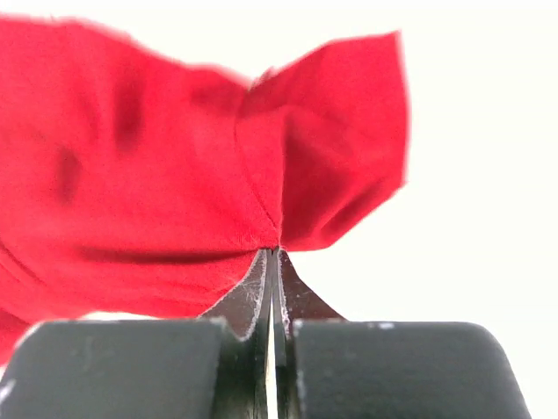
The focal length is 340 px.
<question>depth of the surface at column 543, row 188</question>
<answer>21.8cm</answer>
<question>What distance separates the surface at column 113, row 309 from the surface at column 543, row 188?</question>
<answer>33.3cm</answer>
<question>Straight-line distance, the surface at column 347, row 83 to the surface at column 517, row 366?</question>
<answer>22.1cm</answer>
